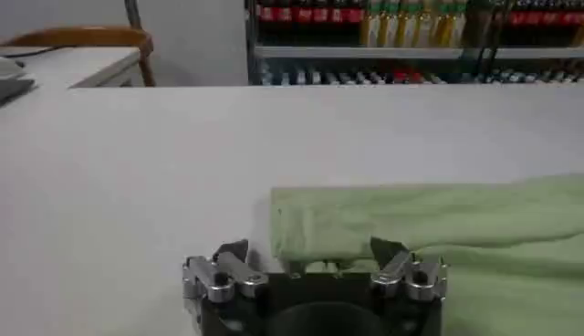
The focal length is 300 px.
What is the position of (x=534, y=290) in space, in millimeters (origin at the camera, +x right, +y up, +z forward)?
(168, -83, 208)

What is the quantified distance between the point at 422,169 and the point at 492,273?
144 mm

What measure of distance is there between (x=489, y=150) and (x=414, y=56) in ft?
3.40

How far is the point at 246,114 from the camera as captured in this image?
0.46 m

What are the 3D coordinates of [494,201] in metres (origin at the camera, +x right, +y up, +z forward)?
(0.196, -0.029, 0.291)

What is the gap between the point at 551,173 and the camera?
0.34 metres

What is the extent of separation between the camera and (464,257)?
22.6 cm

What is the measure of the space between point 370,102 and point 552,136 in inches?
10.26

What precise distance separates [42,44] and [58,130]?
1.26m

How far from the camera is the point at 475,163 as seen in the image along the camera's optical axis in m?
0.35

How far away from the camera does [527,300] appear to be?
20.1cm

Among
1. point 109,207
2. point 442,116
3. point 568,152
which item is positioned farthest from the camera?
point 442,116

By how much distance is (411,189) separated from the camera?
12.08 inches

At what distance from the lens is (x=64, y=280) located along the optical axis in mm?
207

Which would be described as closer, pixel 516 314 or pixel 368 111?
pixel 516 314

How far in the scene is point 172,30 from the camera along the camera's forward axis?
5.479 feet

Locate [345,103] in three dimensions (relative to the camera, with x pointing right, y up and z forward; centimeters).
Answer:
(8.8, 11.5, 50.8)

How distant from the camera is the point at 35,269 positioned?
214 mm

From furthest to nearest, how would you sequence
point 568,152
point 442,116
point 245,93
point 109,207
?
1. point 245,93
2. point 442,116
3. point 568,152
4. point 109,207

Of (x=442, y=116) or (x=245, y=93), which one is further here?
(x=245, y=93)

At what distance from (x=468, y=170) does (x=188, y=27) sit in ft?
5.69

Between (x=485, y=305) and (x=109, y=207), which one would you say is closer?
(x=485, y=305)

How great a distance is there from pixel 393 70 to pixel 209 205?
136.3 cm
